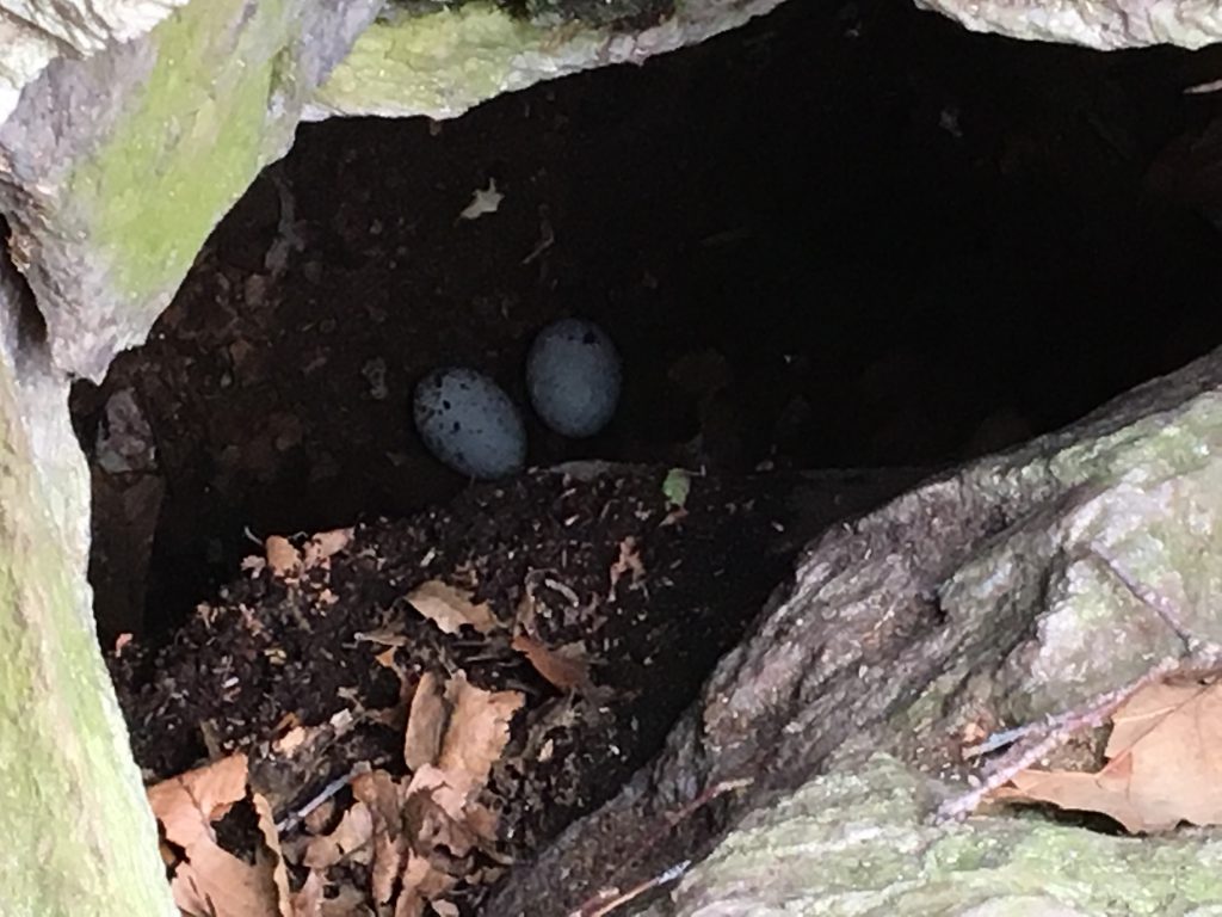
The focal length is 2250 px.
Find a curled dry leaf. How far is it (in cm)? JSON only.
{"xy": [475, 727], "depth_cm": 98.5}
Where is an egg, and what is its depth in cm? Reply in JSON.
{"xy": [573, 376], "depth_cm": 126.3}
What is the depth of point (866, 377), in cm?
128.1
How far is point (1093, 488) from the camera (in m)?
0.779
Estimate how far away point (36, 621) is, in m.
0.629
